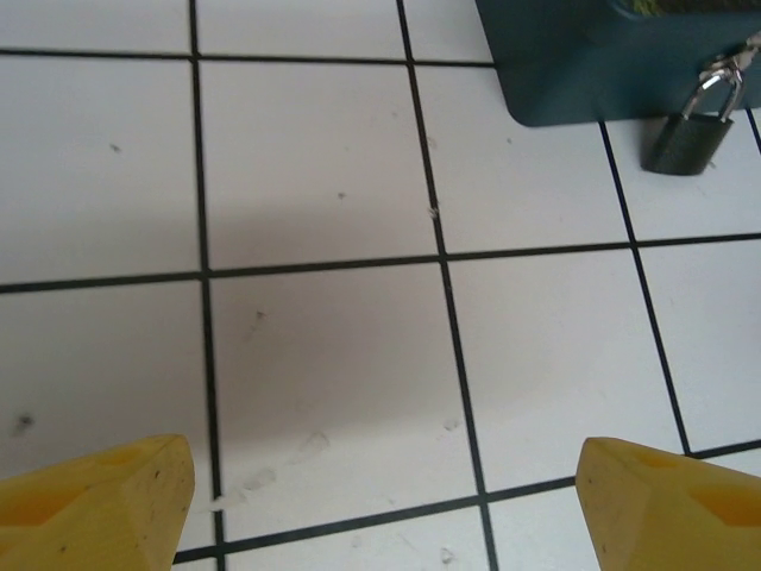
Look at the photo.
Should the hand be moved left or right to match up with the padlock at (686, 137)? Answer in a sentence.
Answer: Horizontally, the padlock at (686, 137) is offset from the gripper to the right.
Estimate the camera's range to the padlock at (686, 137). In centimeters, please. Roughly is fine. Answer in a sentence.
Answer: The z-distance from the camera to the padlock at (686, 137) is 22 cm.
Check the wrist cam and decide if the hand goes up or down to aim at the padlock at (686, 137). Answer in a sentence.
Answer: In the gripper's camera frame, the direction toward the padlock at (686, 137) is up.
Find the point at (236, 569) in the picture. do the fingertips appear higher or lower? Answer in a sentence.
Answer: In the picture, the fingertips appear higher than the point at (236, 569).
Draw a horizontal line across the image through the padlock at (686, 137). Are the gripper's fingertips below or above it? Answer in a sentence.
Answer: In the image, the gripper's fingertips are below the padlock at (686, 137).
